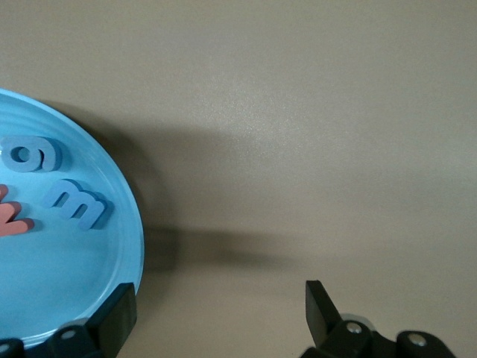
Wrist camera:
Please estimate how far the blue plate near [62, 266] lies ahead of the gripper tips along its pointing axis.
Roughly 4.0cm.

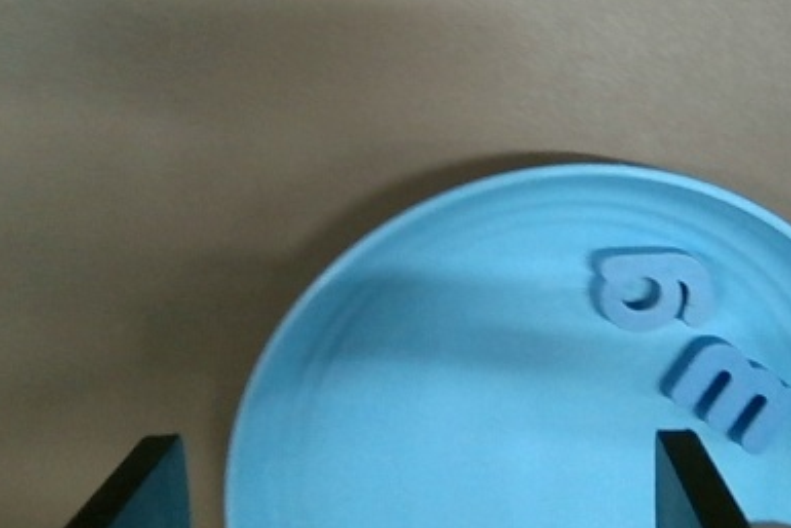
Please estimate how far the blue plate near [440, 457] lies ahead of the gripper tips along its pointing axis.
Roughly 7.3cm.

